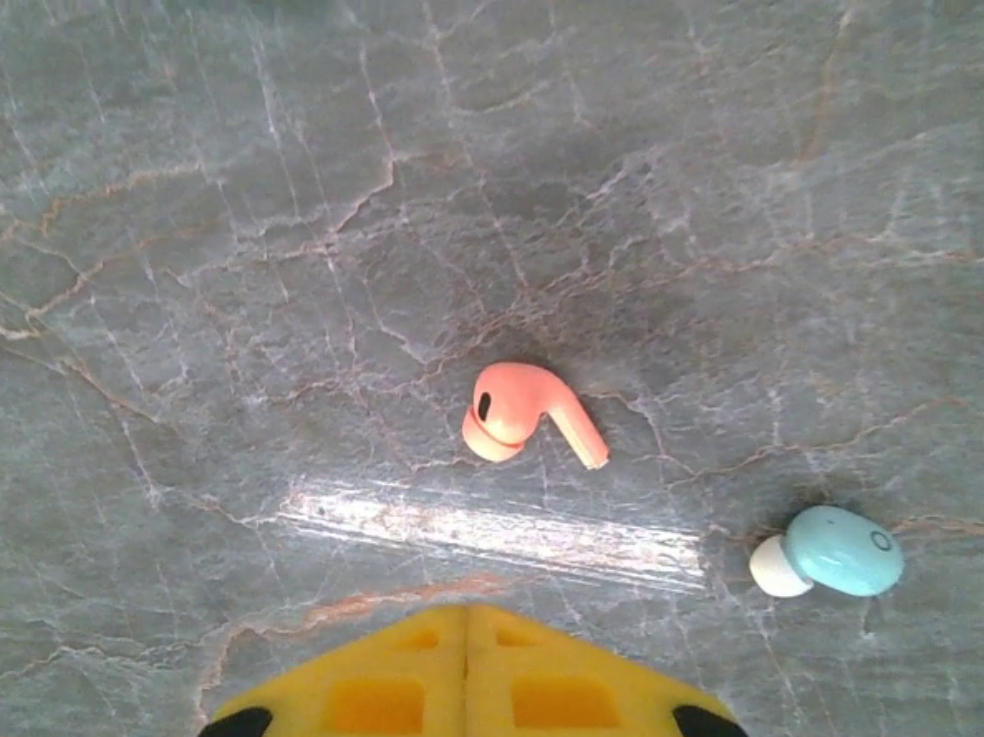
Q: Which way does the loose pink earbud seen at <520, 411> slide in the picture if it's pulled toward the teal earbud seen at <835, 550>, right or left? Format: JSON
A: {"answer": "right"}
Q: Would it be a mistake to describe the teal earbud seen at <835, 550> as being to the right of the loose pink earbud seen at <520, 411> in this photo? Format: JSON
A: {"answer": "no"}
